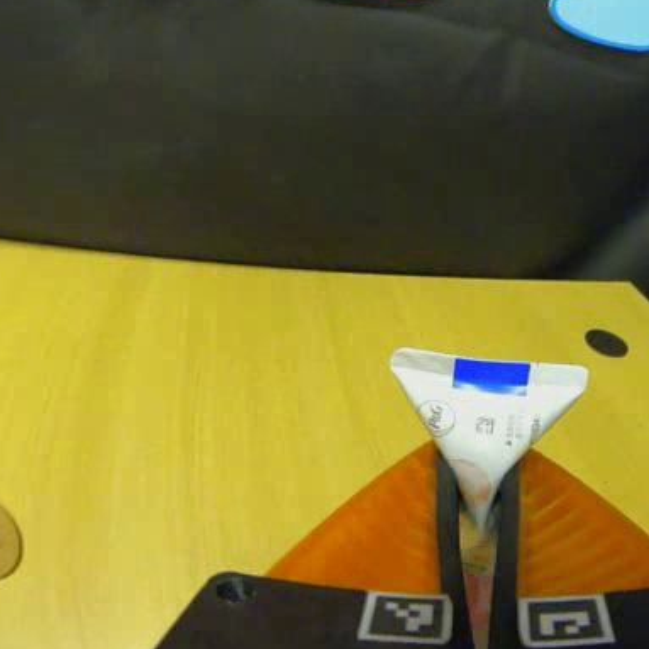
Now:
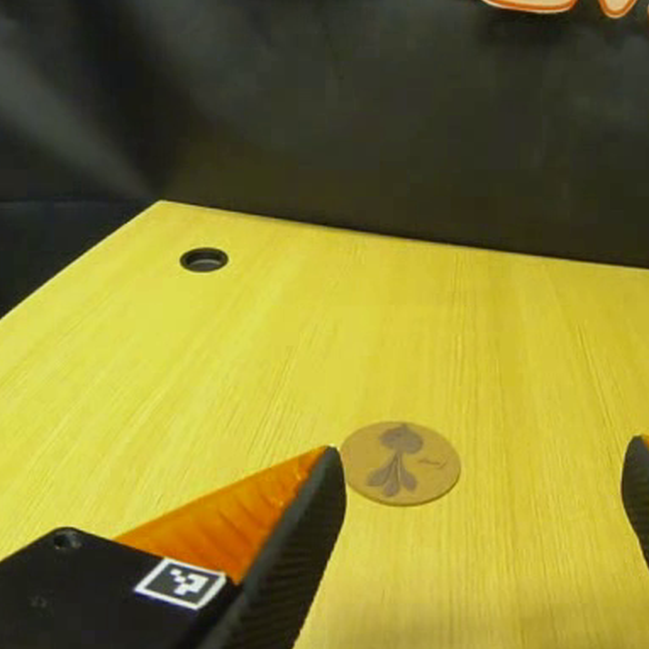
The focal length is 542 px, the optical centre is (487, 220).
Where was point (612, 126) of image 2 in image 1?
[248, 100]
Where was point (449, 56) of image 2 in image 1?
[55, 31]
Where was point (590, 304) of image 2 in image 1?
[216, 326]
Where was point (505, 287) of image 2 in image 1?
[120, 308]
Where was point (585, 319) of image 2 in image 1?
[202, 349]
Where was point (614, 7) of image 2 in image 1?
out of view
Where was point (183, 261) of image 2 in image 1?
out of view
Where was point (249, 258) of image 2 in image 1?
out of view
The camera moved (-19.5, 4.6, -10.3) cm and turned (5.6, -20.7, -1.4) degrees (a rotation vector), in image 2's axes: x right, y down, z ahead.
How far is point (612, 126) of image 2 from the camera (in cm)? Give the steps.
Match in image 1: (248, 100)
Lens distortion: too large to triangulate
Estimated depth ≈ 64.0 cm
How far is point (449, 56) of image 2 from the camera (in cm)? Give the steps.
Match in image 1: (55, 31)
Lens distortion: too large to triangulate
Estimated depth ≈ 58.0 cm
